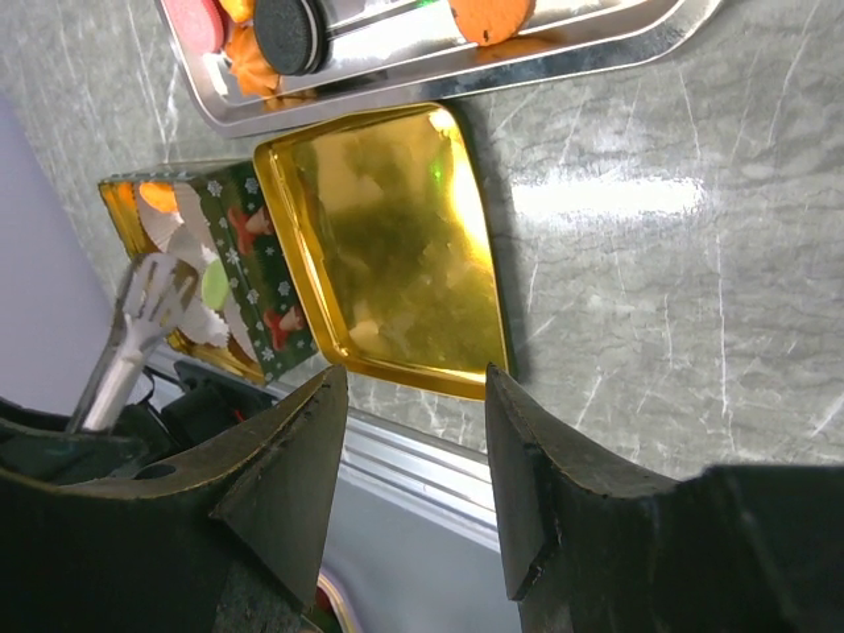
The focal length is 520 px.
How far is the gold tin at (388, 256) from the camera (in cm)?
32.8
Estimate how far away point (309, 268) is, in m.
0.389
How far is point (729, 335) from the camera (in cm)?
22.5
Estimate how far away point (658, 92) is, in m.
0.199
